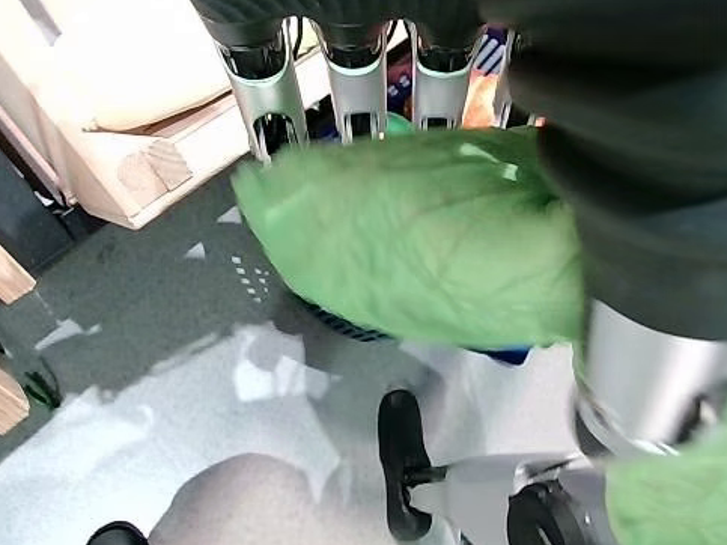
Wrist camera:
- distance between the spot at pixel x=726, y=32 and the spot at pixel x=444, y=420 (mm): 797
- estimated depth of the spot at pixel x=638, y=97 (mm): 45
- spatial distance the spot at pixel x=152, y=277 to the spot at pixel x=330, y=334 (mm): 265
